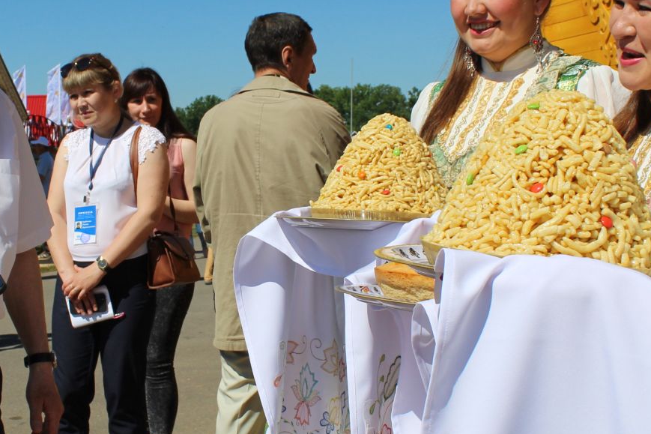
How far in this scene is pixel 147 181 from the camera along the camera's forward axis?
4.39 meters

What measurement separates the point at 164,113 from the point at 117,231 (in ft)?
4.16

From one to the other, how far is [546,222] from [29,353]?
1.85m

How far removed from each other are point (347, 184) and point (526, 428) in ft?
3.46

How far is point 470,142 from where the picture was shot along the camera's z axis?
2.84 meters

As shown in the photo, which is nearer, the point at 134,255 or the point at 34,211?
the point at 34,211

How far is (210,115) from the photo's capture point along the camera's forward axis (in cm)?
414

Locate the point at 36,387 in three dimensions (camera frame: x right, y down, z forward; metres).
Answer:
(-0.86, 0.51, 2.67)

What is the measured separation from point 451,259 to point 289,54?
3145 millimetres

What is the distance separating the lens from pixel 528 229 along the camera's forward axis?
1.43 m

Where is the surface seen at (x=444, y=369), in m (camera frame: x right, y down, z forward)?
(0.16, 0.21, 1.28)

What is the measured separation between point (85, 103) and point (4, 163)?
195 centimetres

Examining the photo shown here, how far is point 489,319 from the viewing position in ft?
4.16

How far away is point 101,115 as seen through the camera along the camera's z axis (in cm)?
447

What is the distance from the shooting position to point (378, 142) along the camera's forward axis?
230 centimetres

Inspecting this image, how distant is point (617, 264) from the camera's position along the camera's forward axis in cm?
135

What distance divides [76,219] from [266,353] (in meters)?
2.50

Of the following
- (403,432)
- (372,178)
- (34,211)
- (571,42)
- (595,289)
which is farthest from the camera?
(571,42)

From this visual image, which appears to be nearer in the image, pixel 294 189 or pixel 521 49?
pixel 521 49

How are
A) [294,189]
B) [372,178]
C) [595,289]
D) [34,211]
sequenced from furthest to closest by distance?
[294,189] → [34,211] → [372,178] → [595,289]

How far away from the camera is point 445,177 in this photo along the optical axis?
2817 millimetres

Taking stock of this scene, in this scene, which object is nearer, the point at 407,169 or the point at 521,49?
the point at 407,169

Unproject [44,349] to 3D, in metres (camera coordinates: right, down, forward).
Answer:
(-0.85, 0.40, 2.72)
